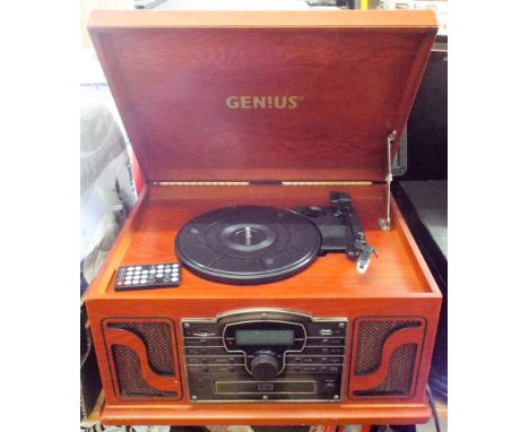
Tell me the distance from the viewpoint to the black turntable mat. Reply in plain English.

Somewhere near 1.033 m.

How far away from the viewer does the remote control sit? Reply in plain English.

The depth is 0.958 m.

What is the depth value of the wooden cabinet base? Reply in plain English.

Roughly 0.975 m from the viewpoint.

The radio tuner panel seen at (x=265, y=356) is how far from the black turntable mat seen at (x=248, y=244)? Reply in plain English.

About 0.169 m.

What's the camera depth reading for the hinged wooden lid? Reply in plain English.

Approximately 1.010 m.

